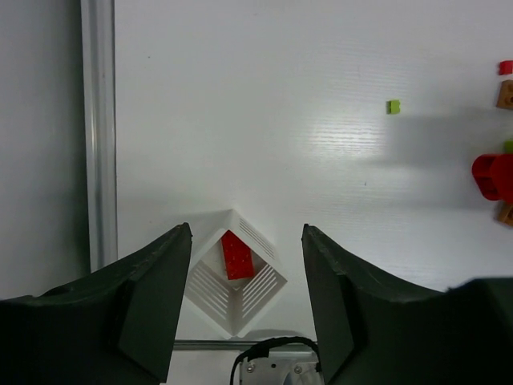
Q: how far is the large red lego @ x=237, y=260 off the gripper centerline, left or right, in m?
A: Roughly 0.018 m left for the large red lego @ x=237, y=260.
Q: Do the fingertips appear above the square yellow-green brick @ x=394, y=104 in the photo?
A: No.
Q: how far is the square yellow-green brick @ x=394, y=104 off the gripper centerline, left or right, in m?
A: Roughly 0.170 m right for the square yellow-green brick @ x=394, y=104.
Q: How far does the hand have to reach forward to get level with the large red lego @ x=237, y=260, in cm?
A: 9.5 cm.
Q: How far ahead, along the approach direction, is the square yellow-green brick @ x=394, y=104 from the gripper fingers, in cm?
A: About 23.8 cm, forward only.
